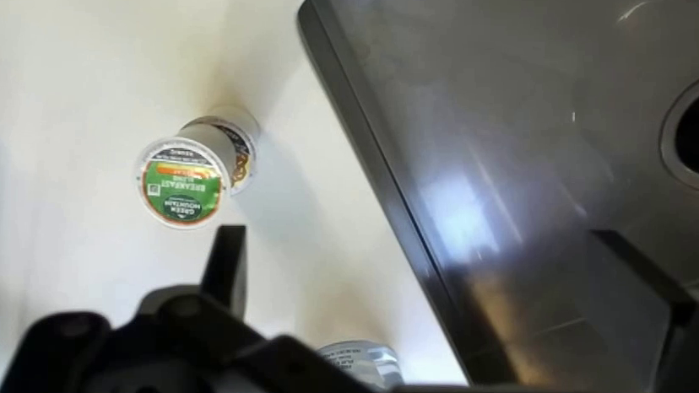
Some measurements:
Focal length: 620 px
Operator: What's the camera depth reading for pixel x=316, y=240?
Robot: 41.1 cm
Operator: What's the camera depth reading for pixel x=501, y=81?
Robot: 53.7 cm
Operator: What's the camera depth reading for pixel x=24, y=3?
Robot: 34.9 cm
